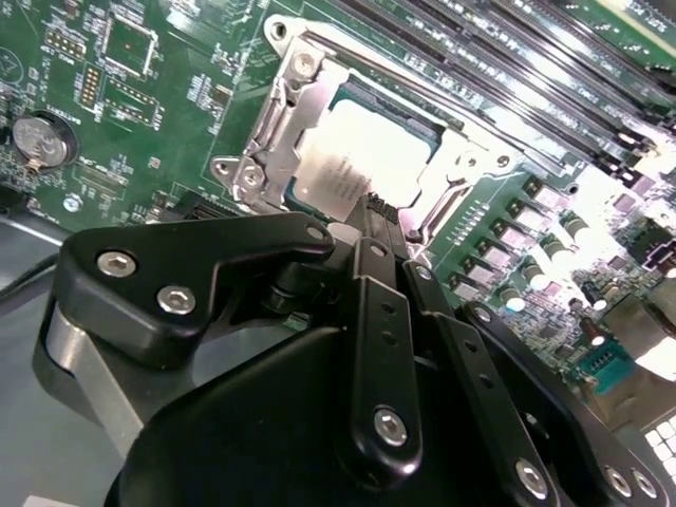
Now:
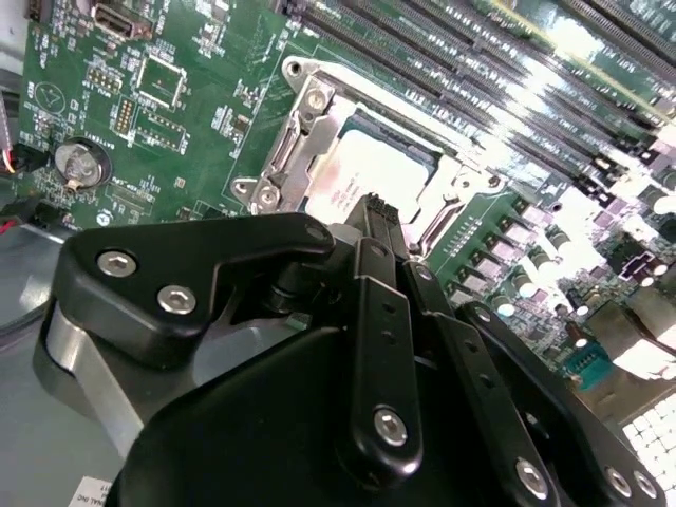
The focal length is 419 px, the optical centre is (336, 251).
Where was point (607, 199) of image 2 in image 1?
[632, 178]
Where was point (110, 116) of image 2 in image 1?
[74, 87]
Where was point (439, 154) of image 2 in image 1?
[443, 128]
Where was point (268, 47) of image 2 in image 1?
[249, 4]
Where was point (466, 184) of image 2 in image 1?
[472, 162]
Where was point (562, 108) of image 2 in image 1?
[582, 74]
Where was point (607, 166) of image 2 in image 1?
[632, 141]
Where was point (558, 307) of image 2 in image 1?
[572, 302]
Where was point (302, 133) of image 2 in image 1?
[288, 104]
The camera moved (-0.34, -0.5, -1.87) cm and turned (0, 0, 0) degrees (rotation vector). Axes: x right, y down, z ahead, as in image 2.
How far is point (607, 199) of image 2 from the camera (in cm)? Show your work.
Match in image 1: (632, 178)
Lens distortion: small
Without the rotation = (632, 178) rotated by (0, 0, 0) degrees = (632, 178)
Disparity in x = 632 - 607 = 25 px
Pixels from centre = 632 - 336 = 296 px
Depth = (focal length * move right - pixels from centre * move ahead) / disparity = (419 * (-0.34) - 296 * (-1.87)) / 25 = (-142.46 - (-553.52)) / 25 = 411.06 / 25 = 16.4 cm
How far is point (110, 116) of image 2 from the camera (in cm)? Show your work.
Match in image 1: (74, 87)
Lens distortion: small
Without the rotation = (74, 87) rotated by (0, 0, 0) degrees = (74, 87)
Disparity in x = 74 - 110 = -36 px
Pixels from centre = 74 - 336 = -262 px
Depth = (focal length * move right - pixels from centre * move ahead) / disparity = (419 * (-0.34) - (-262) * (-1.87)) / (-36) = (-142.46 - 489.94) / (-36) = -632.4 / (-36) = 17.6 cm
